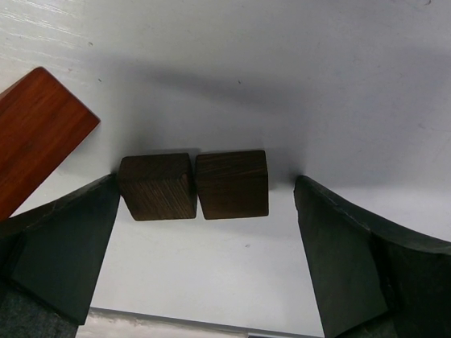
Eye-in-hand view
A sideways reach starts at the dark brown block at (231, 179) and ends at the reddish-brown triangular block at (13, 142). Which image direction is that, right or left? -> left
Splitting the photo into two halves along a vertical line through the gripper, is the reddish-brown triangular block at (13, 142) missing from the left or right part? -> right
